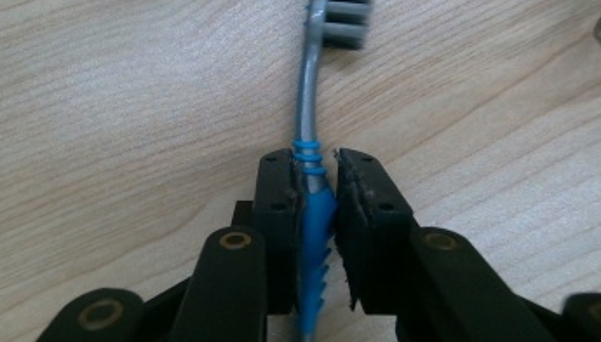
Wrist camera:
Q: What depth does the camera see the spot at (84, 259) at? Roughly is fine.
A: 11 centimeters
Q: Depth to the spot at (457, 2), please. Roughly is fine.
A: 11 centimeters
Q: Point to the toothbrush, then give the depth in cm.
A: (312, 166), 9 centimeters
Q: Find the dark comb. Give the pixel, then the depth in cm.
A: no dark comb in this image
